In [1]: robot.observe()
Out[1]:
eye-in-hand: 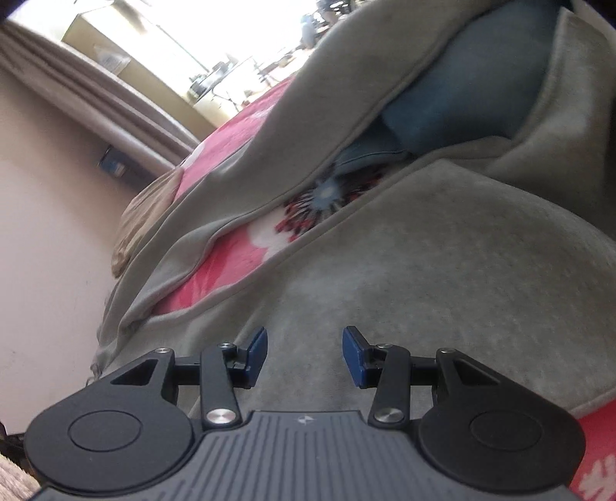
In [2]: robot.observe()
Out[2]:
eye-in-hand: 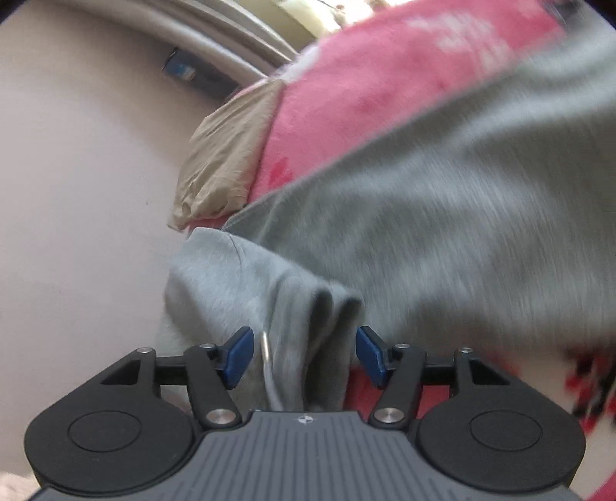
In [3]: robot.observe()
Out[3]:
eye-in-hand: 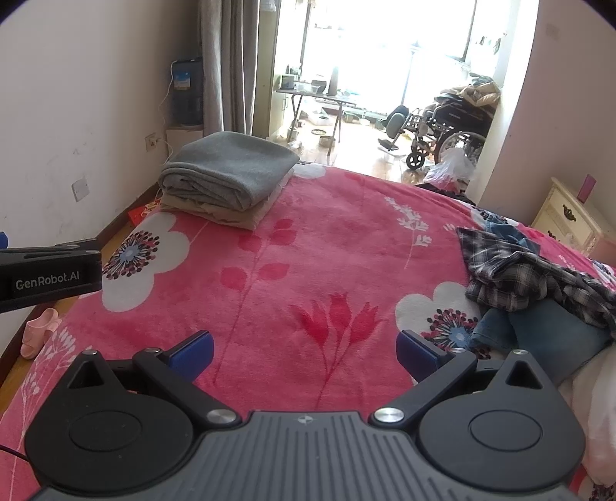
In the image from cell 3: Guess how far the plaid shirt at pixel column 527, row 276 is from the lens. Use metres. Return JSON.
{"result_m": 0.408}
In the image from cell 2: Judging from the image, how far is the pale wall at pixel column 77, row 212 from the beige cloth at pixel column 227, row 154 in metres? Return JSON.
{"result_m": 1.009}
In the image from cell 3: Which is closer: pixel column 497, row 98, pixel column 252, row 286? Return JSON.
{"result": "pixel column 252, row 286"}
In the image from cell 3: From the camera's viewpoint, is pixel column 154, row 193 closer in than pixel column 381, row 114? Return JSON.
{"result": true}
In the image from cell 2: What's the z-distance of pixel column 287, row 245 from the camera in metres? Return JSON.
{"result_m": 0.276}
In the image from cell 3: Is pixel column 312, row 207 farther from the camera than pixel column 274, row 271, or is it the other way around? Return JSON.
{"result": "pixel column 312, row 207"}
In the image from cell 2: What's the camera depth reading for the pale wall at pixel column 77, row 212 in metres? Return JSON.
{"result_m": 0.934}
